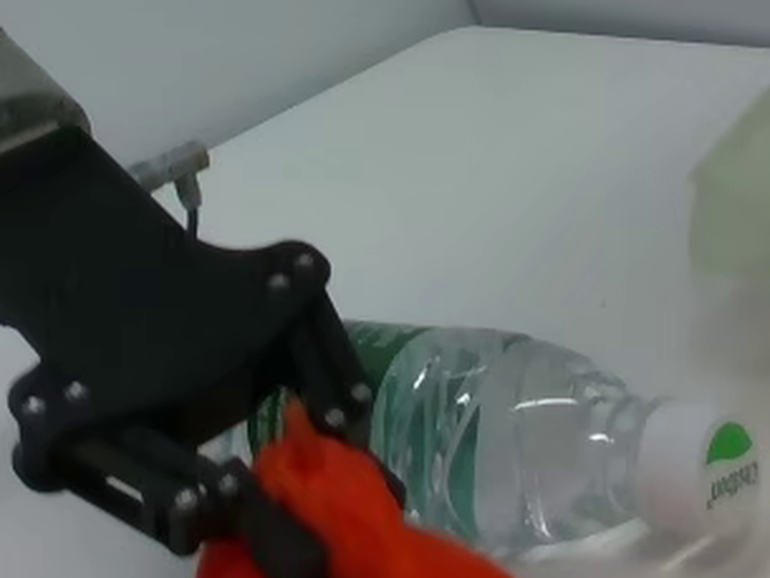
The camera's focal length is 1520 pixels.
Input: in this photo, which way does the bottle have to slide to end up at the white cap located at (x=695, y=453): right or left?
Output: right
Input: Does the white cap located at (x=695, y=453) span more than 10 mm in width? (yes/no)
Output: Yes
